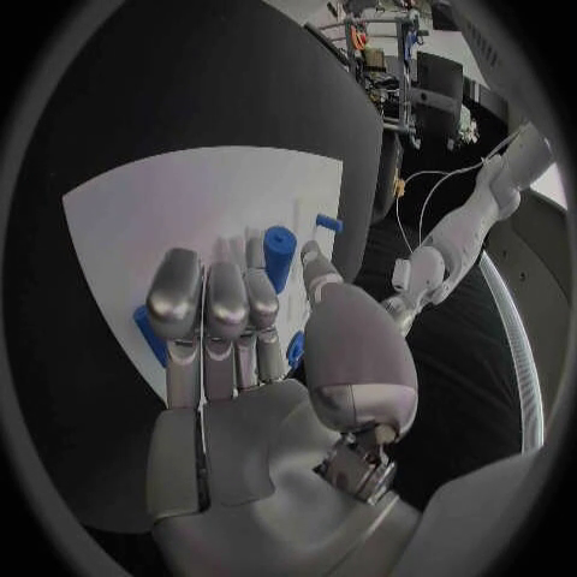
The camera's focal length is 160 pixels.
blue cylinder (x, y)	(x=279, y=255)
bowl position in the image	not in the image
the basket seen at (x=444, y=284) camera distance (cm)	can't see any basket
